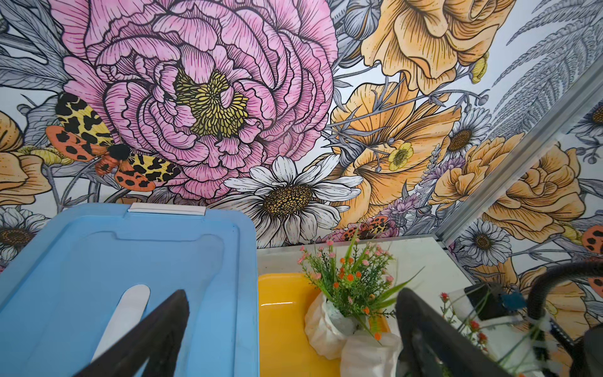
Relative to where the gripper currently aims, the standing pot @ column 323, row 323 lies 2 inches right and 10 inches down.
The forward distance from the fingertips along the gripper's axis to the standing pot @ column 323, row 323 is 6 inches.
